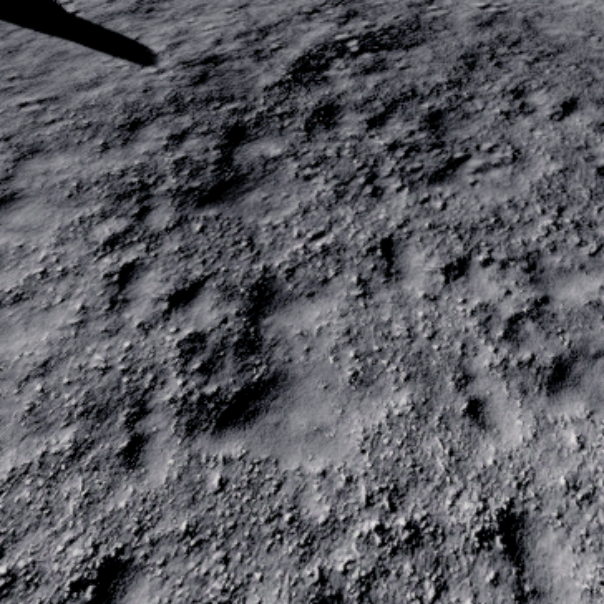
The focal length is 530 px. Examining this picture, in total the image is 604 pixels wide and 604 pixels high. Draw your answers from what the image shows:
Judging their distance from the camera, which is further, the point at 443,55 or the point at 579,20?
the point at 579,20

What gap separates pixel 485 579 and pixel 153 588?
323 cm

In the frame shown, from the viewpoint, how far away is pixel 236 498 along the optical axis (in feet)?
20.0

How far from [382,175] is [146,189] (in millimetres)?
4305

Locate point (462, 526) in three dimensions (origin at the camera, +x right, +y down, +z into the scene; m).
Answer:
(1.60, 2.27, 6.12)

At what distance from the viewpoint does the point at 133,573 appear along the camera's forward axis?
555cm

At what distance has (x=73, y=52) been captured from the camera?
12.1 m

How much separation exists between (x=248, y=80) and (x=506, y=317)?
769cm

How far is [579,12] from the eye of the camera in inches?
577

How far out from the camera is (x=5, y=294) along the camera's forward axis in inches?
297

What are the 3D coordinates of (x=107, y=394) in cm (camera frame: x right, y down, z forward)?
(-251, 116, 672)

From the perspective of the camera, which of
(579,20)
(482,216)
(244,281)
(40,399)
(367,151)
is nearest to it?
(40,399)

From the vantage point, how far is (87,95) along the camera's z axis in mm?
10941

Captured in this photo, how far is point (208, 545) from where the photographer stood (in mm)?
5772

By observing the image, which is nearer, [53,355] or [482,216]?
[53,355]

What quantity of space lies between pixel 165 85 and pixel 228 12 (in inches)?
172

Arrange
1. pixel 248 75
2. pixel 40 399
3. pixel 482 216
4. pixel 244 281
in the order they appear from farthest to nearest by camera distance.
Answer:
pixel 248 75
pixel 482 216
pixel 244 281
pixel 40 399

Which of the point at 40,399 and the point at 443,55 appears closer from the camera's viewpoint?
the point at 40,399

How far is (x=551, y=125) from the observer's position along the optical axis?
11008mm

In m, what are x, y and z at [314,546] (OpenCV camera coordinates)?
(0.08, 2.45, 5.86)

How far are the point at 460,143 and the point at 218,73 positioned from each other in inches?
223

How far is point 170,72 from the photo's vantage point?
11.8m

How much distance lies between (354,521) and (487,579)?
131cm
